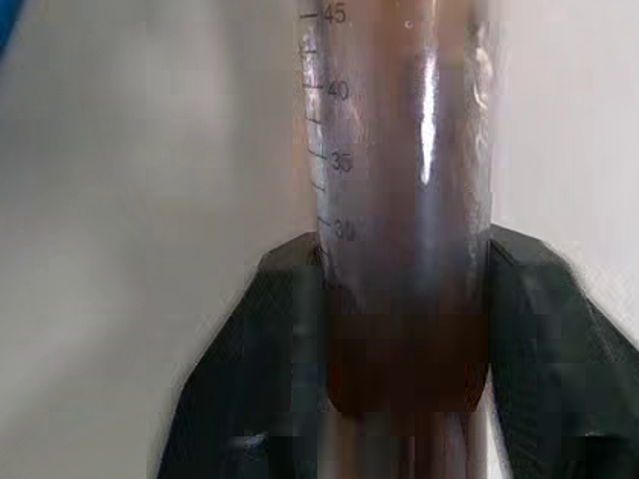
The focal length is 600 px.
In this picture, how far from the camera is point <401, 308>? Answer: around 3.1 inches
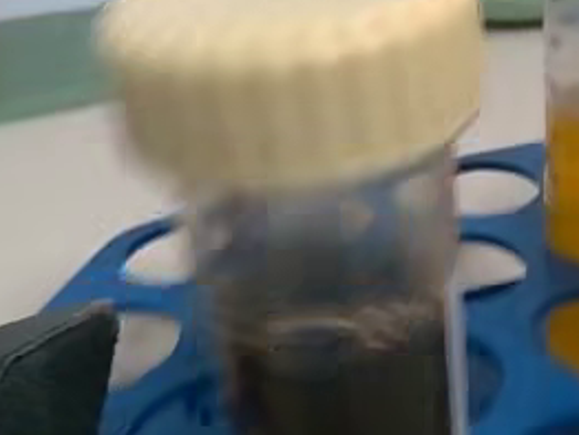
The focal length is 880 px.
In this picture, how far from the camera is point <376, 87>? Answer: around 2.5 inches
